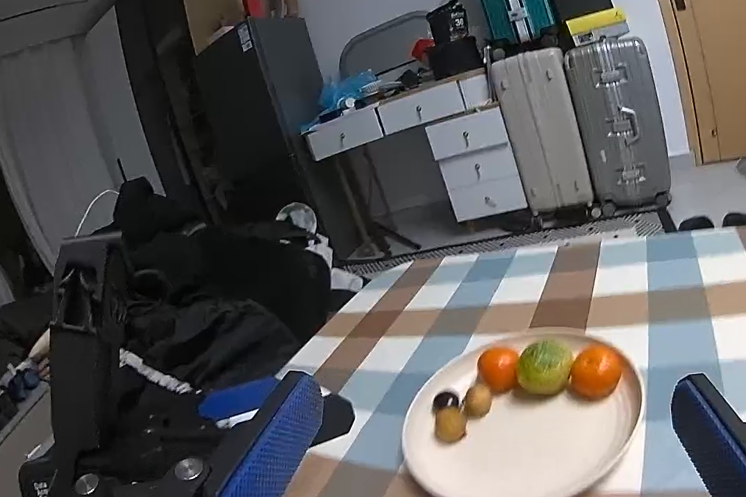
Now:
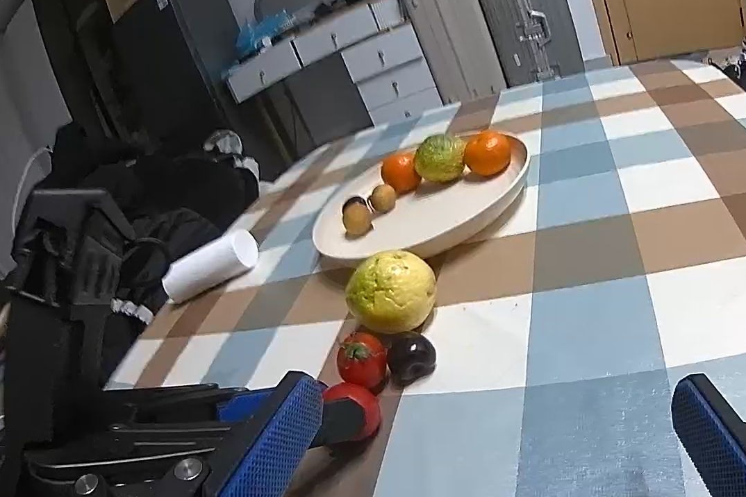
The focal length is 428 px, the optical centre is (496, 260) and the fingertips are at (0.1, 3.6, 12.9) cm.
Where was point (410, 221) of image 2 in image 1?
[507, 445]
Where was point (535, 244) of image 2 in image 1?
out of view
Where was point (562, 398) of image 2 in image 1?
out of view
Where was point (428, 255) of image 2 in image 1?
out of view
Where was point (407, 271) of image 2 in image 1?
out of view
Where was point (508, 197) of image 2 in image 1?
[617, 456]
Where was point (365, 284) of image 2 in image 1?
out of view
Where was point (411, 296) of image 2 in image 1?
out of view
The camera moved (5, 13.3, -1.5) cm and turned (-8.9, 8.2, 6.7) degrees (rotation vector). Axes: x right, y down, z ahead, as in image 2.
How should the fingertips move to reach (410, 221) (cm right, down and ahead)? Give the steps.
In image 1: (507, 445)
Lens distortion: too large to triangulate
Depth by eye ≈ 37.6 cm
Right of the camera ≈ -7.8 cm
Down from the camera ≈ -3.6 cm
Offset = (right, down, depth) − fingertips = (-7.8, -3.6, 37.6) − (0.1, 3.6, 12.9) = (-7.9, -7.2, 24.7) cm
If I closed now, would that point be between the fingertips? no
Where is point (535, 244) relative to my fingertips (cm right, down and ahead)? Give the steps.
In image 1: out of view, so can't triangulate
Depth by eye ≈ 29.3 cm
Right of the camera = (x − centre x) × depth ÷ focal length = (535 − 496) × 29.3 ÷ 428 = 2.7 cm
Down from the camera = (y − centre y) × depth ÷ focal length = (244 − 260) × 29.3 ÷ 428 = -1.1 cm
Offset = (right, down, depth) − fingertips = (2.7, -1.1, 29.3) − (0.1, 3.6, 12.9) = (2.6, -4.7, 16.4) cm
If I closed now, would that point be between the fingertips? no
